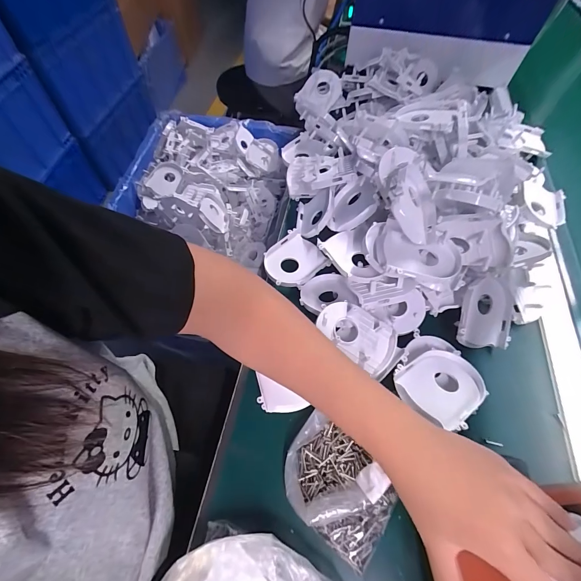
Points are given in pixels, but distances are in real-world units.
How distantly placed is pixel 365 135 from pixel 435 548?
0.437 meters

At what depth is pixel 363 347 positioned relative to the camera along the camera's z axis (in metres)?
0.310

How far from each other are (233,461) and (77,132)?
124.3 centimetres

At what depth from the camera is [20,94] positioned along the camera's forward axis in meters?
0.921

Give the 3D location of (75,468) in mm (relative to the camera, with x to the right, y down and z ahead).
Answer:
(-138, 114, 195)

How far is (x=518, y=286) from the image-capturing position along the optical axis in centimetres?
35.3

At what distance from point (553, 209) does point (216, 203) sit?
0.528 meters

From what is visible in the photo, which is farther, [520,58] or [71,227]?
[520,58]

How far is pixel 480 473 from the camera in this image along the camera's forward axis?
0.651ft

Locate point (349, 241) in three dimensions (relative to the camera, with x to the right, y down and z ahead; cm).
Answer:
(7.2, -6.0, 37.2)

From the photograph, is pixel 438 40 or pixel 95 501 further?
pixel 438 40

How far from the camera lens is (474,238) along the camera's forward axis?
30.5cm

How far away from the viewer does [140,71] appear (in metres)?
1.384

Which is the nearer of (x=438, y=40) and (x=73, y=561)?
(x=73, y=561)

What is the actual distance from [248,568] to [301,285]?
0.873ft

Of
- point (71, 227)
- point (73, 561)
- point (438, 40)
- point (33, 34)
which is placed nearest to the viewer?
point (71, 227)

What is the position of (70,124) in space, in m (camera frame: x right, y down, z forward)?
(-0.748, -0.566, 1.028)

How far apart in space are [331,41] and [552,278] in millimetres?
588

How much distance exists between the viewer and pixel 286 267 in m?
0.389

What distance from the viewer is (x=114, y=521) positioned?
9.03 inches

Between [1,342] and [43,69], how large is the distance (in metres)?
1.187

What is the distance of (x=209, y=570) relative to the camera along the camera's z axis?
0.770 ft

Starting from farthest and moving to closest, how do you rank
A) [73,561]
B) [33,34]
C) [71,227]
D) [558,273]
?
[33,34] → [558,273] → [73,561] → [71,227]
